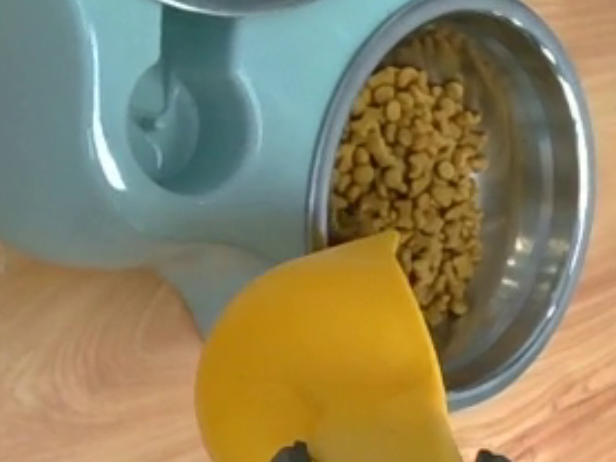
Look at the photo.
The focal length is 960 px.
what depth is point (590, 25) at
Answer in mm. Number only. 424
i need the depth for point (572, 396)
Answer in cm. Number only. 44.5
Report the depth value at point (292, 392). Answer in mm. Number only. 167
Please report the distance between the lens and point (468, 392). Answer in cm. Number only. 31.7
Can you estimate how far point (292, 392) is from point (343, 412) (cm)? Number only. 2.2
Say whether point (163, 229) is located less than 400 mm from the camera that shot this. yes
